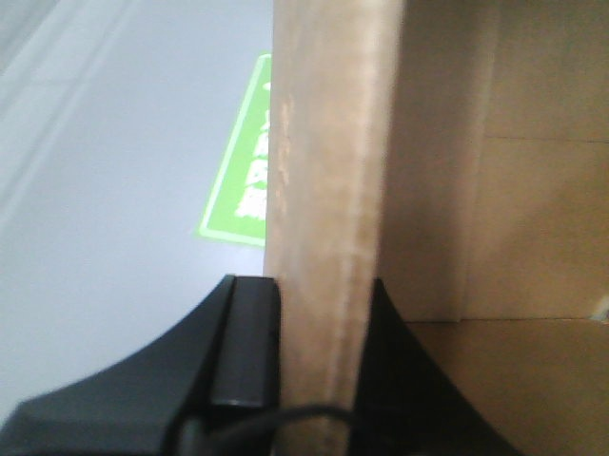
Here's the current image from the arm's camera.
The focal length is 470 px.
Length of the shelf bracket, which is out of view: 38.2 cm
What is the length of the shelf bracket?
38.2 cm

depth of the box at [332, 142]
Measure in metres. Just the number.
0.075

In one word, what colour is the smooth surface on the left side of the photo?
Grey

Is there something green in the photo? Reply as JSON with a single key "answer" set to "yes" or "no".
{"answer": "yes"}

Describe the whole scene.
A tan, cardboard-like object fills the middle and right of the view, with its near edge blurry and very close to the camera. Behind it on the left is a pale grey surface with a green sign or label that has white markings. Black parts, probably the gripper, show along the bottom.

